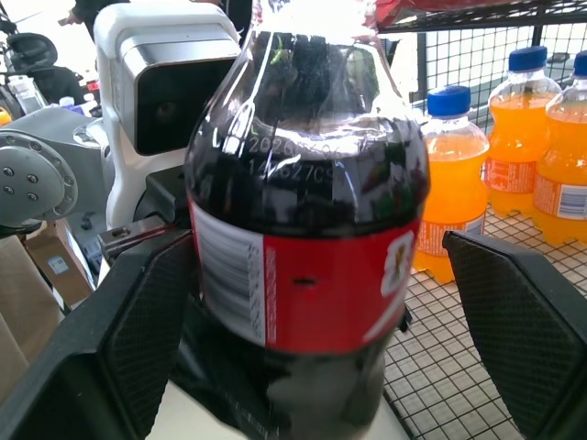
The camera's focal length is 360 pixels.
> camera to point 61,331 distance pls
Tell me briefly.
Maybe 5.8 cm.
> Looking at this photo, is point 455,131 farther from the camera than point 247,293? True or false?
true
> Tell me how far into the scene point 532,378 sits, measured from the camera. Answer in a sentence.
The depth is 6.6 cm.
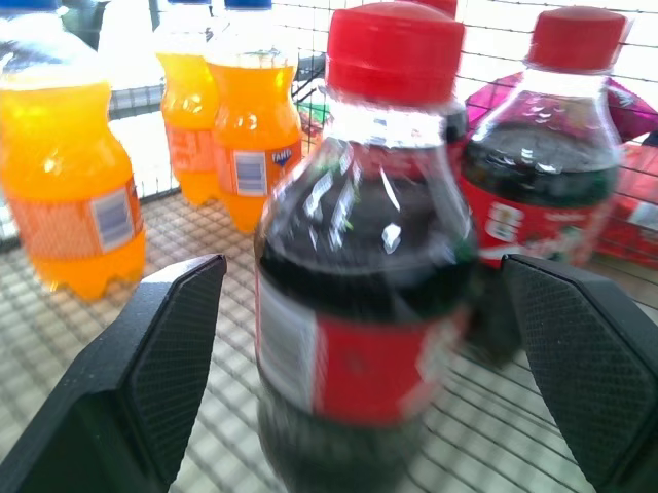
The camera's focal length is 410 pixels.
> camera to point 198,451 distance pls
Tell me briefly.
Maybe 16.7 cm.
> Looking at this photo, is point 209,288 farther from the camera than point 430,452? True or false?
false
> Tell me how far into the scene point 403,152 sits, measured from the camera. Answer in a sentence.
The depth is 9.5 cm.
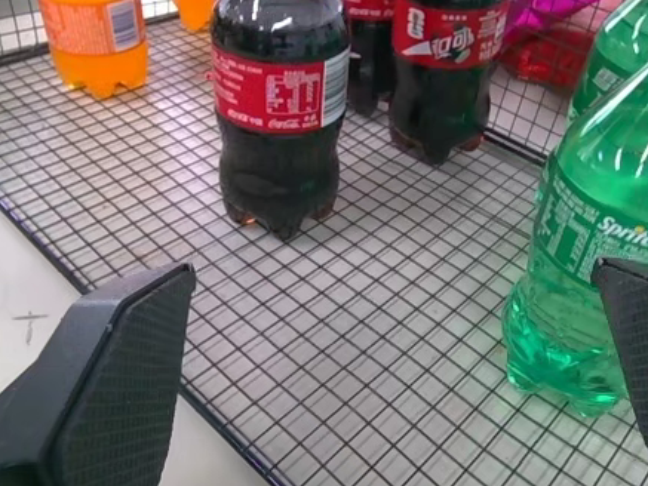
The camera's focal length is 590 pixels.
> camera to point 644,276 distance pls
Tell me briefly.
Maybe 8.8 cm.
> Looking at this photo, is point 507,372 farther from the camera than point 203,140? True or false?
false
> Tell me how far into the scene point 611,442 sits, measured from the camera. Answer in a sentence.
The depth is 23.3 cm.
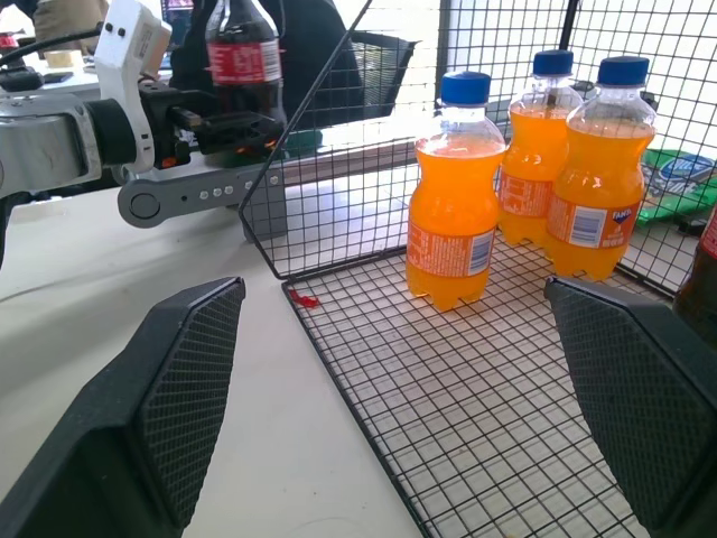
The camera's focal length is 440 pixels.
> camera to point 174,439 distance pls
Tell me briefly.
Maybe 6.5 cm.
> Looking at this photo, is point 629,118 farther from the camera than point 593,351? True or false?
true
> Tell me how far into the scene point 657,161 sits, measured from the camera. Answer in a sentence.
The depth is 48.7 cm.
